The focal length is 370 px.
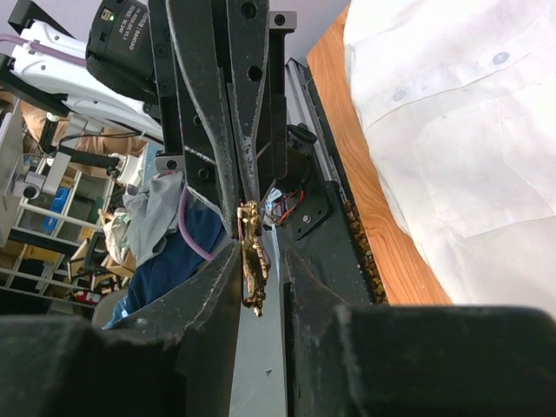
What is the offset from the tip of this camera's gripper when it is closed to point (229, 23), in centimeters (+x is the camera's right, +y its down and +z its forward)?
(-1.6, -10.4, 2.4)

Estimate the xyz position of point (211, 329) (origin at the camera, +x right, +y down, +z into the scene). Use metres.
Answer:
(-0.015, 0.027, 0.082)

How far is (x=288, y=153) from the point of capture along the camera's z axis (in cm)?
51.0

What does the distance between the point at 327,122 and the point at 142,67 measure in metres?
0.336

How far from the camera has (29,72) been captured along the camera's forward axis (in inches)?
14.99

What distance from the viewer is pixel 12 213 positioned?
0.863 meters

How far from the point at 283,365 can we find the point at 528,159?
1.064 feet

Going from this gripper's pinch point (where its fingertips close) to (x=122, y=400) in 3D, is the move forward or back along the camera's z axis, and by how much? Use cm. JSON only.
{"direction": "back", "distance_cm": 10.6}

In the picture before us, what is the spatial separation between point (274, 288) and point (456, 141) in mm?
302

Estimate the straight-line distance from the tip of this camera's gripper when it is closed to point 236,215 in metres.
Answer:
0.018

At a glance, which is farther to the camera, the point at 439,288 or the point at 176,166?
the point at 439,288

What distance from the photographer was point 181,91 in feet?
0.635

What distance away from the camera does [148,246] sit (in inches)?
30.77

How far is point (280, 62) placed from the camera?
22.0cm

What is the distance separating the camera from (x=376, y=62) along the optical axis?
15.40 inches

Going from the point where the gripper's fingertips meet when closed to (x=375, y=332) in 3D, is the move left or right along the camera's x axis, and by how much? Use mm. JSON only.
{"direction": "right", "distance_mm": 16}

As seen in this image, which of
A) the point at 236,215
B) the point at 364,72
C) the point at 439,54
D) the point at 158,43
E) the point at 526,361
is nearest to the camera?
the point at 526,361

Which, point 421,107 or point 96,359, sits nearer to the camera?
point 96,359

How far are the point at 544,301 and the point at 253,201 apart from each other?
0.197m

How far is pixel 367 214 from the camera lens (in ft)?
1.372

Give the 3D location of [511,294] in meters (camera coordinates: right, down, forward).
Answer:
(0.148, 0.055, 0.235)

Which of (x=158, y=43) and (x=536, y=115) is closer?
(x=158, y=43)

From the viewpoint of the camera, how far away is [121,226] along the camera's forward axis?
4.760ft

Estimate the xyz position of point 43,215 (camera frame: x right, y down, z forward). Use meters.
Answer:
(-2.561, 0.080, 4.011)

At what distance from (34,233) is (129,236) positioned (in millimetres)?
3872

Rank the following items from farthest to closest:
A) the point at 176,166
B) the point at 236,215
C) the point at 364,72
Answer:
the point at 364,72, the point at 176,166, the point at 236,215

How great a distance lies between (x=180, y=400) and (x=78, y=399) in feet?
0.102
